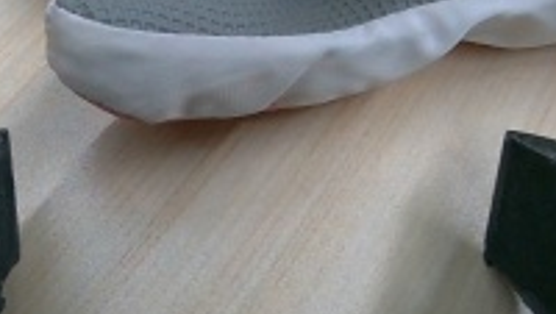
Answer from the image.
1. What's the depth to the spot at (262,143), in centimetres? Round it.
11 centimetres
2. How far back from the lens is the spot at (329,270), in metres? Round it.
0.11 metres
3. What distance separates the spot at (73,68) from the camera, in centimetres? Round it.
9 centimetres
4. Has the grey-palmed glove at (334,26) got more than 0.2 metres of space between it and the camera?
no
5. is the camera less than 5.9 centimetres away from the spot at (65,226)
no
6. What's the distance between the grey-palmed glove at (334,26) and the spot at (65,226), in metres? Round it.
0.06 metres
